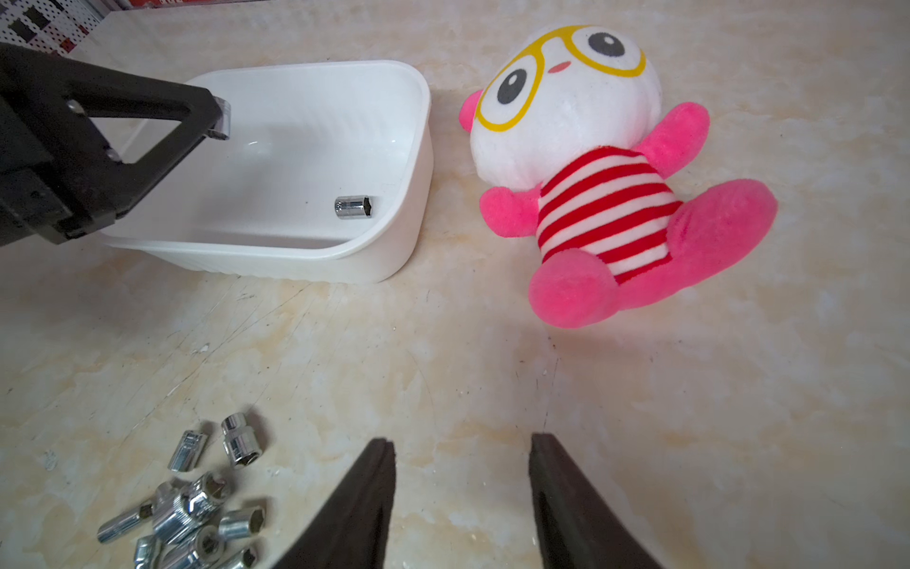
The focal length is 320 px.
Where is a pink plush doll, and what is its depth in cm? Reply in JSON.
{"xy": [576, 152], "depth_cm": 17.6}
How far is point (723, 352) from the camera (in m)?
0.193
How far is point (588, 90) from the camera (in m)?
0.175
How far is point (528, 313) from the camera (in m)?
0.220
